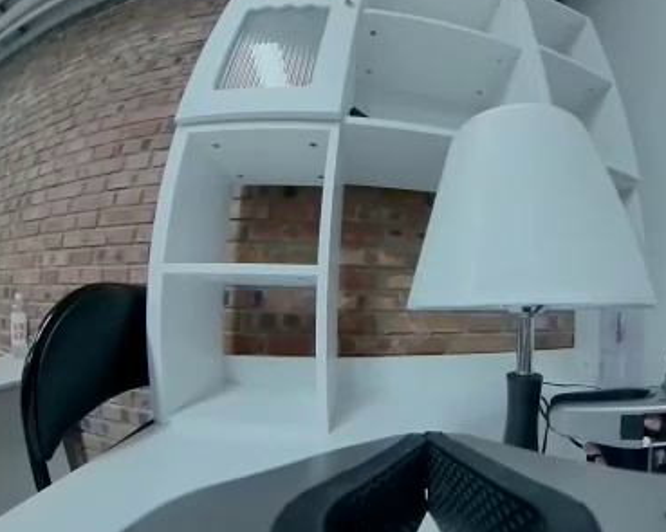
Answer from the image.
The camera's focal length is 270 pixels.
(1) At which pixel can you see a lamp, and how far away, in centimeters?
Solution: (529, 215), 12.6 cm
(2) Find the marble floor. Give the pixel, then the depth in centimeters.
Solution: No marble floor in view.
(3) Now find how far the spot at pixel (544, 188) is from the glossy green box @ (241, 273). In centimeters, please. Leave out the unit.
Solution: Can't see any glossy green box.
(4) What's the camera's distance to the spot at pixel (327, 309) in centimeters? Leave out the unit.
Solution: 40.3
